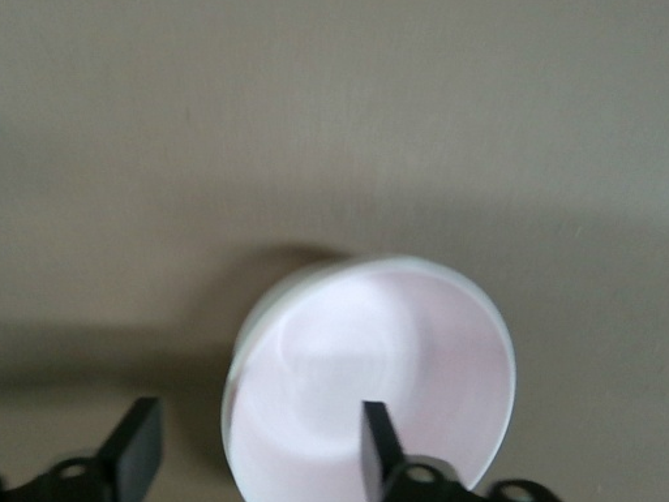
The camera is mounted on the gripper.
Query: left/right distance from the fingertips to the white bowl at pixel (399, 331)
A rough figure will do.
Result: It's 58 mm to the right.
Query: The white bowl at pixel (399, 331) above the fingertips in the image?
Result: Yes.
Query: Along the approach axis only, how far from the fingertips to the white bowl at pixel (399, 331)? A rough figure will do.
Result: Roughly 64 mm ahead of the tips.
